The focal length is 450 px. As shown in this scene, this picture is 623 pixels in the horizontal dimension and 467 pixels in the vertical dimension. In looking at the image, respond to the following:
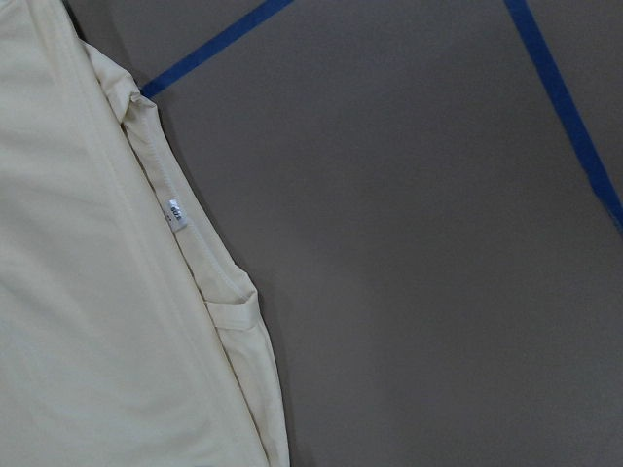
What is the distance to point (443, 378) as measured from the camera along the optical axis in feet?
0.953

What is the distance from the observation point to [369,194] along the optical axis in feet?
0.943

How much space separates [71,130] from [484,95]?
0.951 feet

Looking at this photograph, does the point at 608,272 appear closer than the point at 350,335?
Yes

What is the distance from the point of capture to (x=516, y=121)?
0.850ft

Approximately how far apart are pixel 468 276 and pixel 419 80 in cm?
12.4

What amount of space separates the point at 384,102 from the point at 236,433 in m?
0.253

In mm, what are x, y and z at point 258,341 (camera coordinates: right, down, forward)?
(-38, 78, 318)

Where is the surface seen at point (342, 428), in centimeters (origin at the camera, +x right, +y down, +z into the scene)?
(2.0, 13.7, 31.3)

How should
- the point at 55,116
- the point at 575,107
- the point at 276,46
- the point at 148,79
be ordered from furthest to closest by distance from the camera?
the point at 55,116, the point at 148,79, the point at 276,46, the point at 575,107

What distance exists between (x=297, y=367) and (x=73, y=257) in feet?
0.637

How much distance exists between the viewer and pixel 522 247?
0.267 meters

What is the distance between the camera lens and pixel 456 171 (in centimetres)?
27.2

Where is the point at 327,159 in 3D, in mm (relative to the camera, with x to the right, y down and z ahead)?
(10, -47, 291)

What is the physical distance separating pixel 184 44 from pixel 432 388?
0.283 meters

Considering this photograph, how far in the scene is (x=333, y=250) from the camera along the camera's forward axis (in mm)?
298

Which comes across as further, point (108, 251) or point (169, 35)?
point (108, 251)

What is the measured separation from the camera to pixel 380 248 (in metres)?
0.290

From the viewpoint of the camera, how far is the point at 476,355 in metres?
0.283

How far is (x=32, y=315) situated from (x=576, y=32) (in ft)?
1.426

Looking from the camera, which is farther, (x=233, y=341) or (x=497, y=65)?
(x=233, y=341)

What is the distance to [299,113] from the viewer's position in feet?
0.959

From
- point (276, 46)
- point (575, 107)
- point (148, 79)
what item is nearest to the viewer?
point (575, 107)
